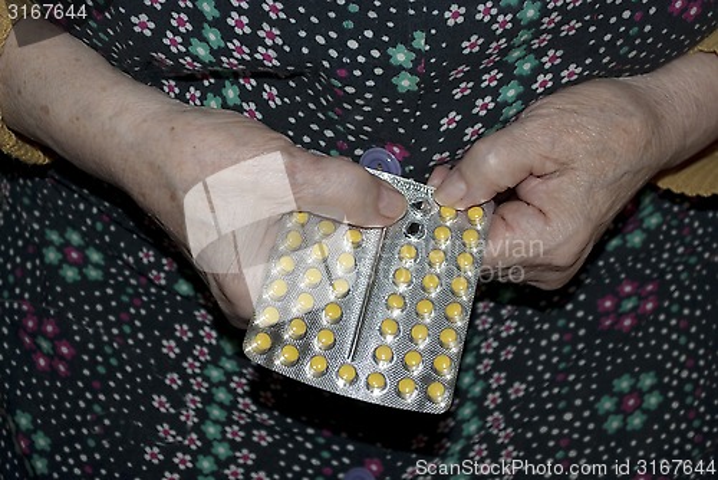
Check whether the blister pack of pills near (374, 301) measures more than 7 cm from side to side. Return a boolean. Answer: True
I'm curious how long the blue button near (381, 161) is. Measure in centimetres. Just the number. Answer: 1.9
